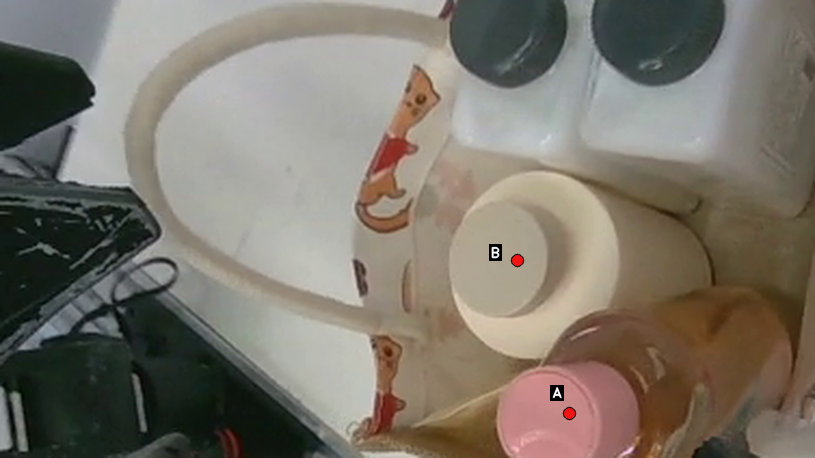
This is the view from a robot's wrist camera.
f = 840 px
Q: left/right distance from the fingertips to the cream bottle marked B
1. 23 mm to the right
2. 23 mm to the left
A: 1.
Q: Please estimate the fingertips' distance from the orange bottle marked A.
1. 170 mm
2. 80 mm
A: 2.
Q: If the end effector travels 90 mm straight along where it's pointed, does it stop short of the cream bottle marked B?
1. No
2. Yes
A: 2.
